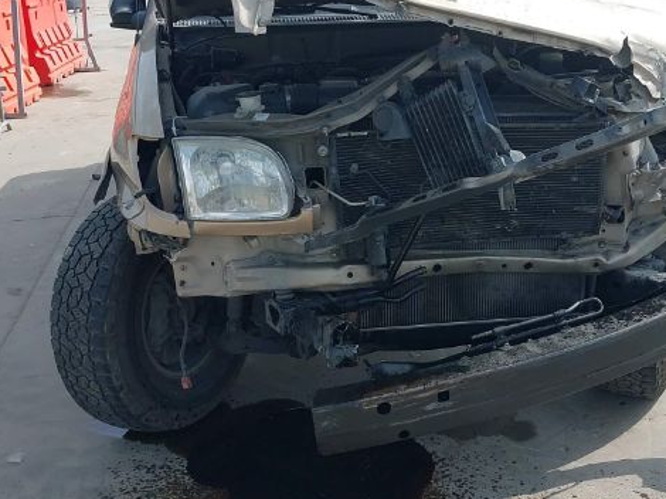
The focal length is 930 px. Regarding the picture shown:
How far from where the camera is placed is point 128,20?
4453 mm

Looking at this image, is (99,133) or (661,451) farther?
(99,133)

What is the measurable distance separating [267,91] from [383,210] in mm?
625

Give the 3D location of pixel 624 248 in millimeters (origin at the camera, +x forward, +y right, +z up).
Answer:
(3004, 953, 2)

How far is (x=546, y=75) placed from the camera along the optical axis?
306cm

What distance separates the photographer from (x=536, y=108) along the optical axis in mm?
3004

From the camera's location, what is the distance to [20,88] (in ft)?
32.8

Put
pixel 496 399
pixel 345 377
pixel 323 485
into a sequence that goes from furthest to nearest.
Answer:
pixel 345 377 > pixel 323 485 > pixel 496 399

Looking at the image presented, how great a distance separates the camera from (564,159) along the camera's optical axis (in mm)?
2650

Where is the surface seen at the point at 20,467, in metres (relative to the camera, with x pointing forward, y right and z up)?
(3.49, -1.13, -0.79)

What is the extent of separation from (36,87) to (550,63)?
8923 millimetres

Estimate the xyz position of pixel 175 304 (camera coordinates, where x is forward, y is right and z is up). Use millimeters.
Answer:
(3526, -586, -203)

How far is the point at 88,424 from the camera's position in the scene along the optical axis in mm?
3765

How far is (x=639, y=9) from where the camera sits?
3.10 metres

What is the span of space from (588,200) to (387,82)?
76 centimetres

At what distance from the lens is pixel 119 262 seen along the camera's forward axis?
330 centimetres

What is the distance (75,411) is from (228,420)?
2.10ft

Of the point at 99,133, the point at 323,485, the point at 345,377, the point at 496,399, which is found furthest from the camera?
the point at 99,133

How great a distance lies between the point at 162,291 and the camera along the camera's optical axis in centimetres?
349

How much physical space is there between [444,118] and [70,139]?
6648 mm

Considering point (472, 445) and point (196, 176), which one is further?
point (472, 445)

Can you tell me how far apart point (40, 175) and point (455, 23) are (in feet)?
18.4

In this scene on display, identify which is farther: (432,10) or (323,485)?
(323,485)
